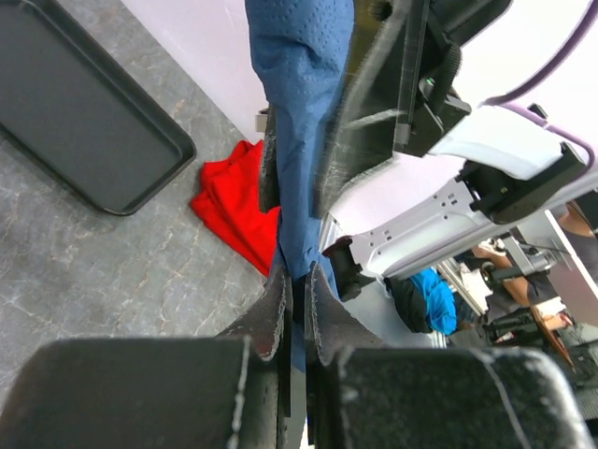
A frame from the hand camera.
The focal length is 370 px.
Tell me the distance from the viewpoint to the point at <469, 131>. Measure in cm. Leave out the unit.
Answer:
34.2
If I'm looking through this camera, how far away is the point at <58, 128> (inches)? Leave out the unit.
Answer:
18.3
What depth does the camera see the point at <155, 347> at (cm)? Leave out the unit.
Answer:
3.4
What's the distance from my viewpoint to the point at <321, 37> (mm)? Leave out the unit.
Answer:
96
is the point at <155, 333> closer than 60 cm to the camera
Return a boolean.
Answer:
true
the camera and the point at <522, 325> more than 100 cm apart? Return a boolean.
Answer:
true
